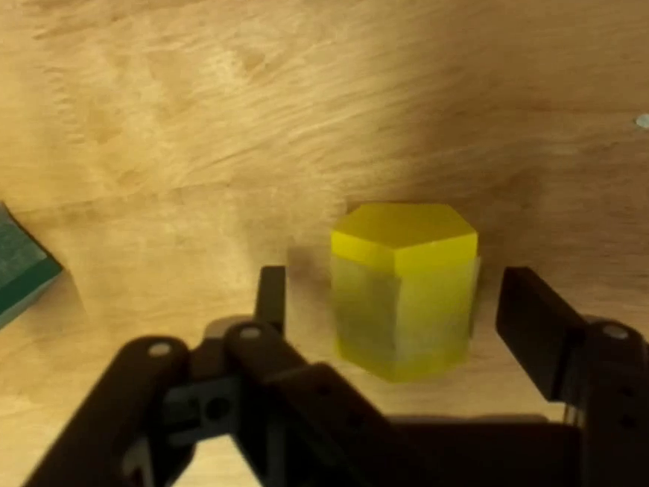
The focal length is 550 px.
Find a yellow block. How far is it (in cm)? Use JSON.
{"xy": [405, 261], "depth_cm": 13.4}
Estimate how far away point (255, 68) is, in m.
0.16
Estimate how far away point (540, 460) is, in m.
0.09
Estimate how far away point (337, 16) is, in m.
0.15
